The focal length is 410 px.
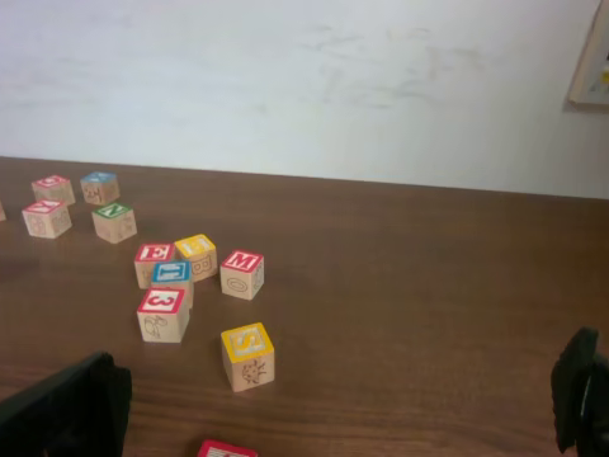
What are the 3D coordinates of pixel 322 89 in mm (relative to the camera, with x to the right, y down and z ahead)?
(26, -193, 569)

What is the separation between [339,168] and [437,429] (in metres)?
0.422

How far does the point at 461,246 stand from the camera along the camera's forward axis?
1.560 ft

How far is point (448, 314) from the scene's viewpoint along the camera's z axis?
372 millimetres

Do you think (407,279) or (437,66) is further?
(437,66)

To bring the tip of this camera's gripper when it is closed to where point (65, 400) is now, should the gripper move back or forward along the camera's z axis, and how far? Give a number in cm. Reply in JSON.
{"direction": "back", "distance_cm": 2.1}

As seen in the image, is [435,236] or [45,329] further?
[435,236]

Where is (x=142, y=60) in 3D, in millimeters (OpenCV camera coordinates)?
(-219, -229, 564)

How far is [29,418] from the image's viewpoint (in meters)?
0.066

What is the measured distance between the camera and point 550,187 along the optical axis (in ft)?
2.022

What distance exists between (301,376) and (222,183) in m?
0.359

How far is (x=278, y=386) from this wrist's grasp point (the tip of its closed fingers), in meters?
0.218

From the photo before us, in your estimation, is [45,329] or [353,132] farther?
[353,132]

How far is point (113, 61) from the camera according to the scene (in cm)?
56.7

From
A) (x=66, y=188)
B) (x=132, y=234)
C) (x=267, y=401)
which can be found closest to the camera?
(x=267, y=401)

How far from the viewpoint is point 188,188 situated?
22.80 inches

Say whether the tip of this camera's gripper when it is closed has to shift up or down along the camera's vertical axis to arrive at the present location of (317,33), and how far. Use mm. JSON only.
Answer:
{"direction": "up", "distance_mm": 290}

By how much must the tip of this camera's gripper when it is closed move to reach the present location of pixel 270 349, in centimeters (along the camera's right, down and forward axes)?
(-2.6, 4.9, 19.1)

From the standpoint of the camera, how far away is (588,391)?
0.261 ft

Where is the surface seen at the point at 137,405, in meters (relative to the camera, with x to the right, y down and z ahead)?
(-0.112, 0.119, 0.281)

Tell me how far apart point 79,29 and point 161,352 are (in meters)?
0.465

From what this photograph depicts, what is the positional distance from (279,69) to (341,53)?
0.283ft

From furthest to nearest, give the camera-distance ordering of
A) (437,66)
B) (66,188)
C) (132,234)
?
(437,66) > (66,188) > (132,234)

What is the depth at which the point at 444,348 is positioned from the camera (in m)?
0.335

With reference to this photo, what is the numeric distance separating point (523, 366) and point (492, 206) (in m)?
0.307

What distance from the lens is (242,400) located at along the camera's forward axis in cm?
28.6

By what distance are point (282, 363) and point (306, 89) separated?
1.284ft
